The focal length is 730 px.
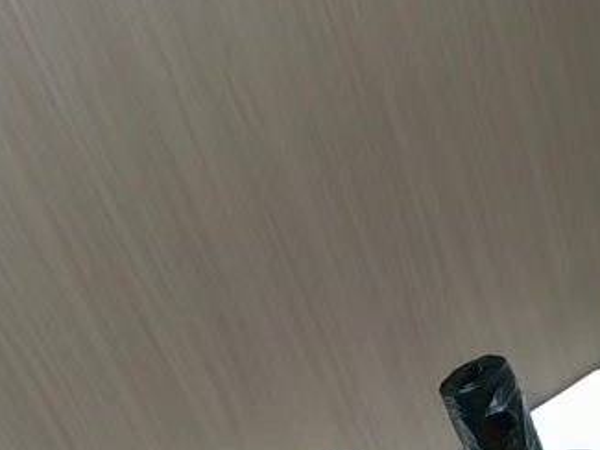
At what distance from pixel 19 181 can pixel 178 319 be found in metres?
0.138

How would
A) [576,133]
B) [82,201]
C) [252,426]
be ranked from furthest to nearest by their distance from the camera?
[576,133] → [252,426] → [82,201]

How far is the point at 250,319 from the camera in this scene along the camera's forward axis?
0.544m

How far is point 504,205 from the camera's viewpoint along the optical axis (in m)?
0.607

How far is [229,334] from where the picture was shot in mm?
540

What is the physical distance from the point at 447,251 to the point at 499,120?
118mm

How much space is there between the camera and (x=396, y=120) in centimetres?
56.7

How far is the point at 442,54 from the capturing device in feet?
1.884

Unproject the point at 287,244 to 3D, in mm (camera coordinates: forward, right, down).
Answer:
(548, -9, 15)

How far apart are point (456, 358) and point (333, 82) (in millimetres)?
253

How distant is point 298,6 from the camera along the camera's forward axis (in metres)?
0.534

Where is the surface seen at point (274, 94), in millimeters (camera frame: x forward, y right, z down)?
(535, -18, -94)

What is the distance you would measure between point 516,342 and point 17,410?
39.7 cm

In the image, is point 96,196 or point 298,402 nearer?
point 96,196

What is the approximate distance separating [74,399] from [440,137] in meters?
0.333

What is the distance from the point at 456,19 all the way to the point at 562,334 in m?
0.296

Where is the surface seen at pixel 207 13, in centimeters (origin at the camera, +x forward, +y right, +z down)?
(51.4, -6.2, -14.5)

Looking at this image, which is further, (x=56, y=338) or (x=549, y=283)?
(x=549, y=283)

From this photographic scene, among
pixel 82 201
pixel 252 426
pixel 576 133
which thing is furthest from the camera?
pixel 576 133

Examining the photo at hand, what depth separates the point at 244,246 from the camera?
0.538 metres

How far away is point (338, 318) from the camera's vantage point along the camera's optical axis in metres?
0.567

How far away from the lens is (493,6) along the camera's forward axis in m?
0.585

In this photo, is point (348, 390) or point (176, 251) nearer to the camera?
point (176, 251)
